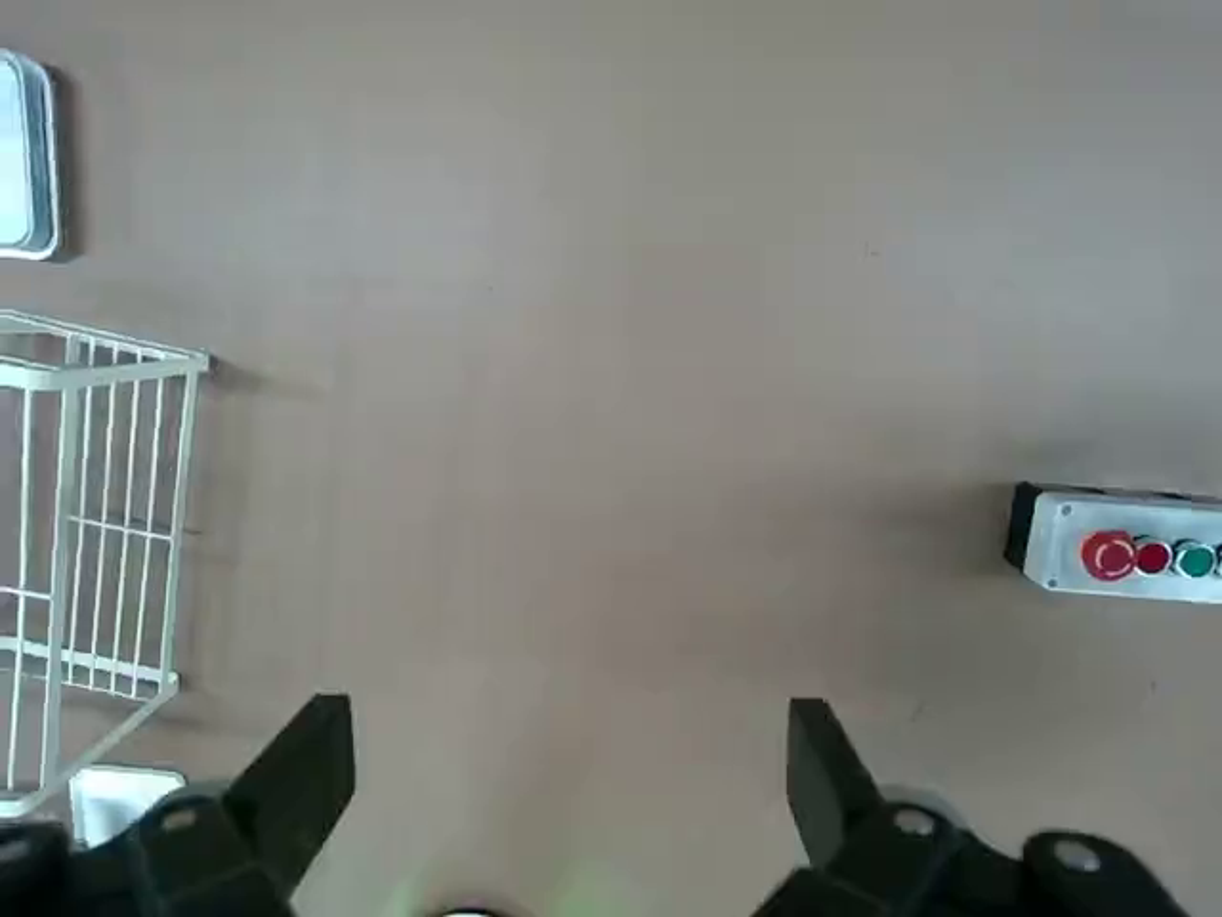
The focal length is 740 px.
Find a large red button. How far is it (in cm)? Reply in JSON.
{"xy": [1110, 553], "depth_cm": 54.1}
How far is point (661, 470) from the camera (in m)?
0.62
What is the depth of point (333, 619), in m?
0.66
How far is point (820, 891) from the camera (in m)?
0.08
